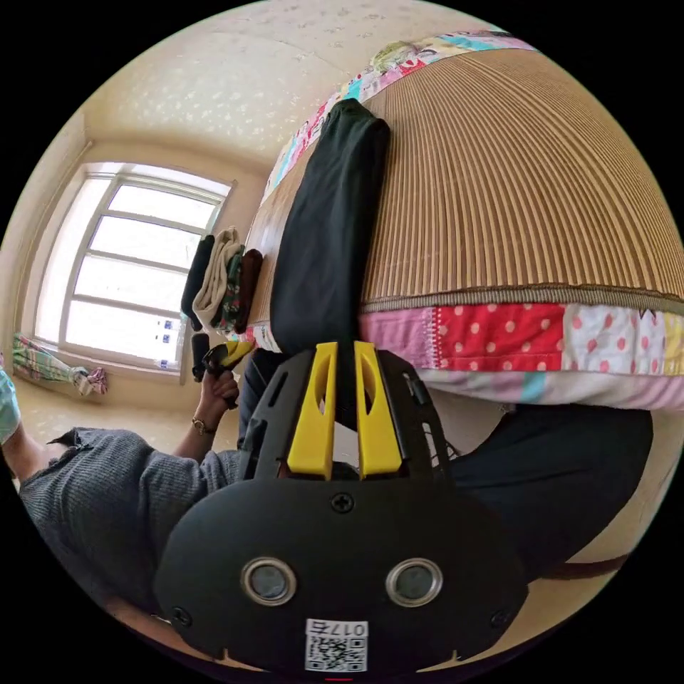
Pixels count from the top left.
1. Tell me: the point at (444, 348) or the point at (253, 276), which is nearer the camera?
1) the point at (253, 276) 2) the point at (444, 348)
2
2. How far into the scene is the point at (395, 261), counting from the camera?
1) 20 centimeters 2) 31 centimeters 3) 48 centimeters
1
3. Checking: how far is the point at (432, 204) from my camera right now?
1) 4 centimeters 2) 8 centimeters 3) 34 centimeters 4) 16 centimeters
4
